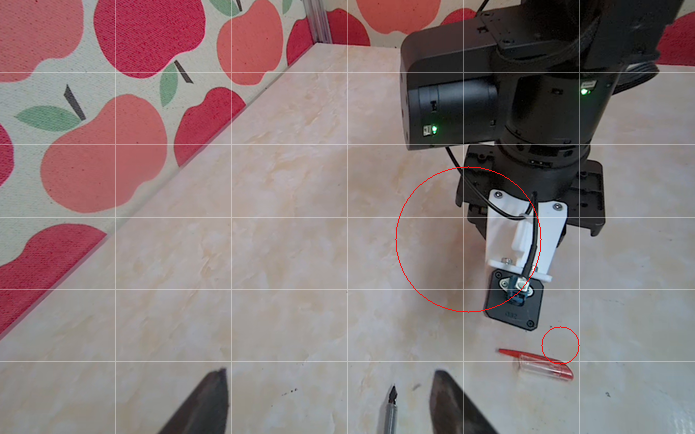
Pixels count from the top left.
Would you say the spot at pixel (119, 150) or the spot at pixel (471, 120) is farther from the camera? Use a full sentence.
Of the spot at pixel (119, 150) and the spot at pixel (471, 120), the one with the larger depth is the spot at pixel (119, 150).
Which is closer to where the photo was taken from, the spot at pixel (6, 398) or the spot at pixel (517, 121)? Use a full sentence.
Between the spot at pixel (6, 398) and the spot at pixel (517, 121), the one that comes first in depth is the spot at pixel (517, 121).
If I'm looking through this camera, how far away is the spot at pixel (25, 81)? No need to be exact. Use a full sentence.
The distance from the camera to the spot at pixel (25, 81) is 0.40 m.
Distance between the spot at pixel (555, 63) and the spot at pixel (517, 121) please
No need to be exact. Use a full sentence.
From the spot at pixel (555, 63) to the spot at pixel (517, 121) it is 0.05 m.
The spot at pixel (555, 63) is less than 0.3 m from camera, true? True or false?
True.
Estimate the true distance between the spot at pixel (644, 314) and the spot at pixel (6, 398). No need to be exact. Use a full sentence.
The spot at pixel (6, 398) lies at a distance from the spot at pixel (644, 314) of about 0.62 m.
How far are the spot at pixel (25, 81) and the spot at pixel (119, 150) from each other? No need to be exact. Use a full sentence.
Measured in 3D, the distance from the spot at pixel (25, 81) to the spot at pixel (119, 150) is 0.14 m.
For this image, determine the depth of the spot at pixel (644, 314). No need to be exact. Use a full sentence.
In this image, the depth of the spot at pixel (644, 314) is roughly 0.31 m.
